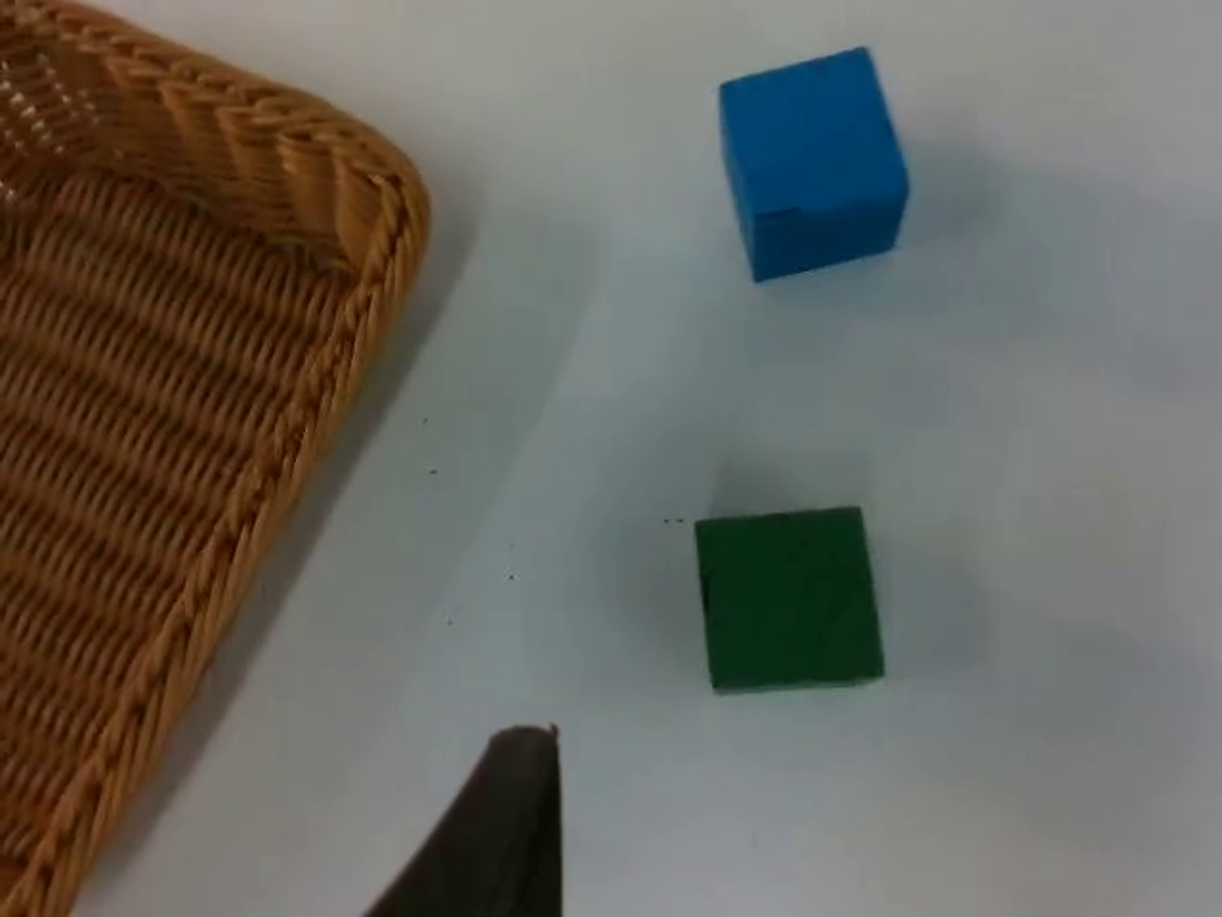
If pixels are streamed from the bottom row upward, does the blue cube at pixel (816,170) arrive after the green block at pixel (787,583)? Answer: yes
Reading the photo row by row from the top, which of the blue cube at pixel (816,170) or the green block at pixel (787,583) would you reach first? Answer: the blue cube
